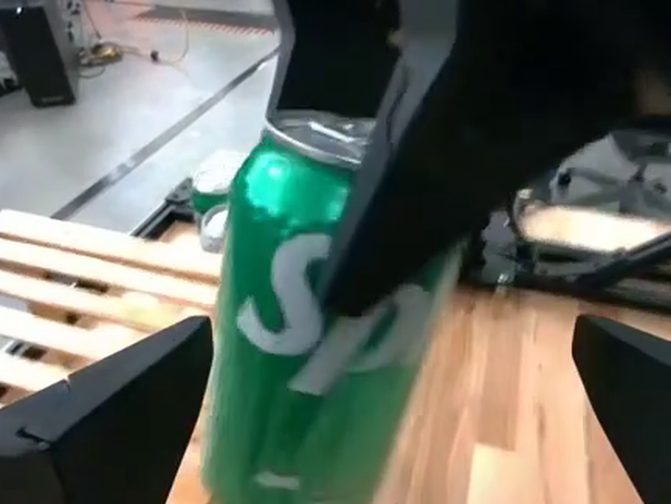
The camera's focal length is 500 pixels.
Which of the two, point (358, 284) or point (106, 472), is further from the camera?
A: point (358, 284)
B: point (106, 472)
A
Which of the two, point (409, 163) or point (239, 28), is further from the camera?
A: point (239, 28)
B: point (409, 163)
A
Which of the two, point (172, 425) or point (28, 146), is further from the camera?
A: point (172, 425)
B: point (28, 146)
B
